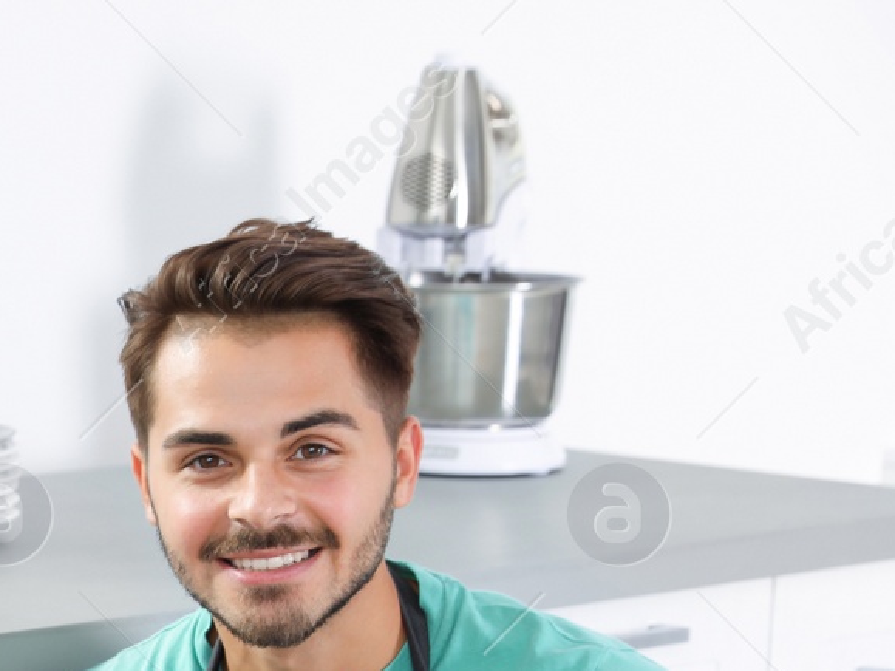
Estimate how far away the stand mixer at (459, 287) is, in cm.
444.4
